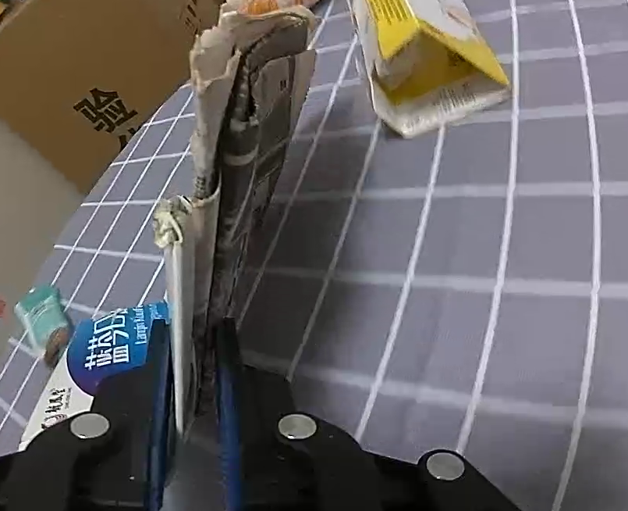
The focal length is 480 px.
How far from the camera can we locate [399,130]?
0.696 ft

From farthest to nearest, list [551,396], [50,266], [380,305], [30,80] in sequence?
[30,80] → [50,266] → [380,305] → [551,396]

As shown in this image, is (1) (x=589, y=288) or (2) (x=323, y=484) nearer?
(2) (x=323, y=484)

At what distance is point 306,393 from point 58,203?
1.02m

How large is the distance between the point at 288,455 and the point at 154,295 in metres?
0.17

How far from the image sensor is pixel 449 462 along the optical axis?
3.07 inches

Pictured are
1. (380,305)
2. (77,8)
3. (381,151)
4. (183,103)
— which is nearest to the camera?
(380,305)

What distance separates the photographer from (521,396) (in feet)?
0.42

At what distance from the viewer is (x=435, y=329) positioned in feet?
0.51

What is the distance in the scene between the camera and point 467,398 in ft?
0.45

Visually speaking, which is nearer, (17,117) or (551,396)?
(551,396)

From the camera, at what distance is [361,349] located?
0.16m

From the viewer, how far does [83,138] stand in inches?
36.54

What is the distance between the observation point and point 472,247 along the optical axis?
165 mm

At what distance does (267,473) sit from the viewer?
0.08 meters

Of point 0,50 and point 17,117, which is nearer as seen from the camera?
point 0,50

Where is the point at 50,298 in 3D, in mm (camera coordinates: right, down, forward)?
(-157, 29, 259)

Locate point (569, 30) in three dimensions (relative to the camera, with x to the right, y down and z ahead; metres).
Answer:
(0.131, -0.100, 0.192)

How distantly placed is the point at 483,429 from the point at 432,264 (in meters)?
0.06

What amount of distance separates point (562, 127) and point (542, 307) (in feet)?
0.25

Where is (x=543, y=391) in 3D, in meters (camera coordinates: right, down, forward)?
(0.069, 0.040, 0.127)

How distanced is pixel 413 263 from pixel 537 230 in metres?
0.05
